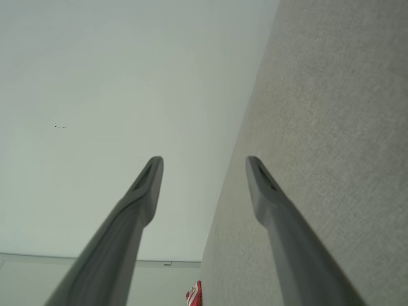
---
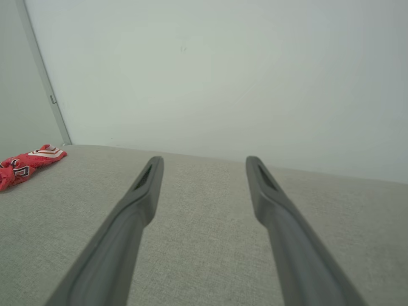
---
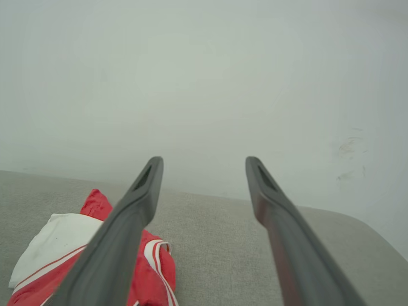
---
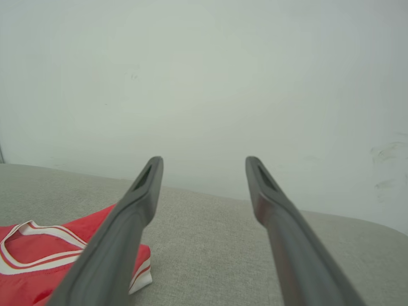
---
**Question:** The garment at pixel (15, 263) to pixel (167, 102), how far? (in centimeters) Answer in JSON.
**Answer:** {"answer_cm": 50.8}

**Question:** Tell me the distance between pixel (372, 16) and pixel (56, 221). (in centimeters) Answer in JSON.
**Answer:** {"answer_cm": 79.7}

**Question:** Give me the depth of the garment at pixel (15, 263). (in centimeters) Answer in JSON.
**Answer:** {"answer_cm": 22.1}

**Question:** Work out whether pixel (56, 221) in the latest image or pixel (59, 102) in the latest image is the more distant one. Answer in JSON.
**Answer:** {"answer": "pixel (59, 102) in the latest image"}

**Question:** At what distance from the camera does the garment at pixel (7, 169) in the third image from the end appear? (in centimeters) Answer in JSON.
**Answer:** {"answer_cm": 40.1}

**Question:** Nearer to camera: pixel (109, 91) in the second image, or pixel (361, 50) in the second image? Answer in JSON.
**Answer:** {"answer": "pixel (361, 50) in the second image"}

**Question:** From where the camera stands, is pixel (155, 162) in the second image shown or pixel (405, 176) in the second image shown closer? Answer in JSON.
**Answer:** {"answer": "pixel (155, 162) in the second image shown"}

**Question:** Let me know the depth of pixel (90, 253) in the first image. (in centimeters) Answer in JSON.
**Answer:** {"answer_cm": 6.3}

